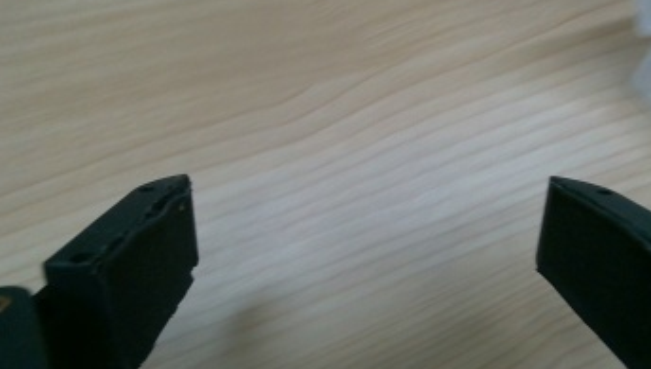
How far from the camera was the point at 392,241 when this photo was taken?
0.124 m

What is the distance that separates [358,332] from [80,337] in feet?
0.226

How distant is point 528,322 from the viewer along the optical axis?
0.112 m

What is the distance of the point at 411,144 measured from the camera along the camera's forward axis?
14.1 centimetres

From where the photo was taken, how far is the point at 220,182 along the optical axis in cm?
13.6

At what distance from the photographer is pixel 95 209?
0.436 ft

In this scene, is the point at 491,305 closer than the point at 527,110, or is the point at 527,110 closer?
the point at 491,305

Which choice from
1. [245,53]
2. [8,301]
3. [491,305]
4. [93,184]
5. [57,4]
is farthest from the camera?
[57,4]

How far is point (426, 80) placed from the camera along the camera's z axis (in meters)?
0.155

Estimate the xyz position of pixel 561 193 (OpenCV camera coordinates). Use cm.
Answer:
(4.9, 0.2, 8.4)

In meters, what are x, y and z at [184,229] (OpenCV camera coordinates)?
(-0.030, 0.010, 0.089)

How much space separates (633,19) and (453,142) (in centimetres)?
10.3

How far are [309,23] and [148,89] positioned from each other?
0.071 metres

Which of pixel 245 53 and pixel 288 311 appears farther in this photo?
pixel 245 53

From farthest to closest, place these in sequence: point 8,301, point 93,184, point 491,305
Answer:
point 93,184 > point 491,305 > point 8,301

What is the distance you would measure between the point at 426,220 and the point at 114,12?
16.3 cm

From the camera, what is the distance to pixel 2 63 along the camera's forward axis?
0.168 metres

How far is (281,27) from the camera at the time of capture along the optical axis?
0.172 meters

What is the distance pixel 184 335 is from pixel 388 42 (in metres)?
0.129

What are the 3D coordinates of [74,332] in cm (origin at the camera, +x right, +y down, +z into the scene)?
(-4.0, 2.3, 6.5)

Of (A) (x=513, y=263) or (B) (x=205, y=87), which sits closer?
(A) (x=513, y=263)

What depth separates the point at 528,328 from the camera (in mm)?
111

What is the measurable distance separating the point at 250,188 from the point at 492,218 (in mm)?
77
